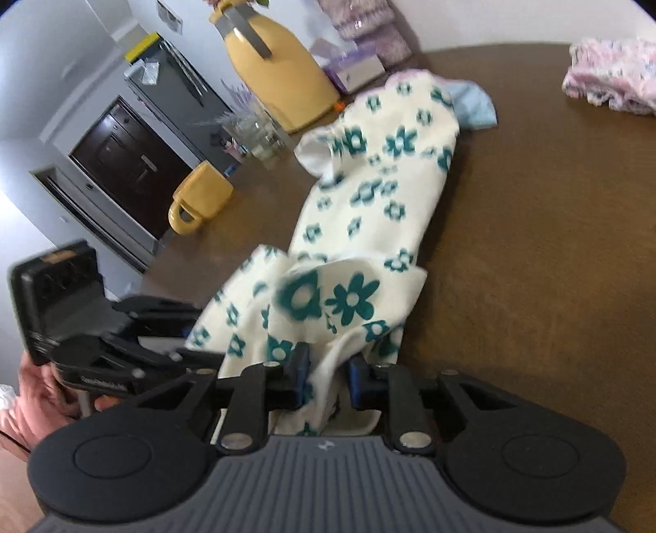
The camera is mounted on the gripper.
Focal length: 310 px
distance camera the yellow jug at pixel (279,66)
Answer in cm. Just the number.
46.1
From this vantage point, how far off is the yellow mug at pixel (201,197) in cm? Just the number.
50.9
Need to know if pixel (131,174) is further from the camera than pixel (360,190). Reply YES or NO.
YES
In terms of distance from the camera, by what margin does pixel (123,149) exceed pixel (518,460) in cm? Just the number.
310.6
camera to pixel (93,373) distance pls
Answer in cm. Just the number.
14.5
How far is pixel (248,249) from me, looking through this camera in cm? Just the number.
36.4
What is the depth value of pixel (202,69) in cm? Just the number.
205.0
